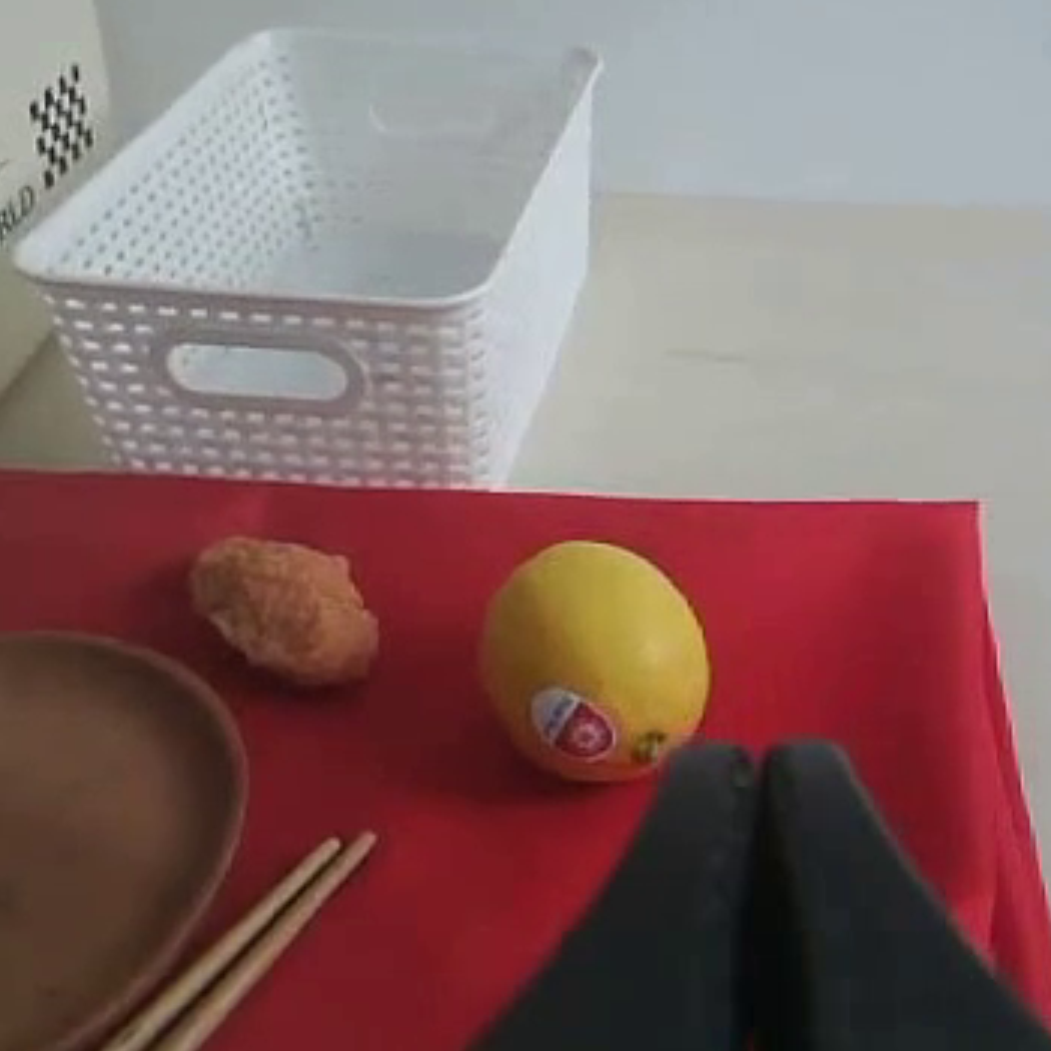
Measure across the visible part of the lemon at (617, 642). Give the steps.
Real size ≈ 5.5 cm
Opposite edges: (502, 719), (685, 598)
Size in pixels = √((685 − 502)² + (719 − 598)²) = 219 px
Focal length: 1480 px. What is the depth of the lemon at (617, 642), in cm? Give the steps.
Depth = focal length × real size ÷ size in pixels = 1480 × 5.5 ÷ 219 = 37.2 cm
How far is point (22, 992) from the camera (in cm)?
33.0
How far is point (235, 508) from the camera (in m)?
0.467
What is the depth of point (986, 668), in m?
0.420
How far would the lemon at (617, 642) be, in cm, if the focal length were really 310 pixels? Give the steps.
Depth = focal length × real size ÷ size in pixels = 310 × 5.5 ÷ 219 = 7.8 cm
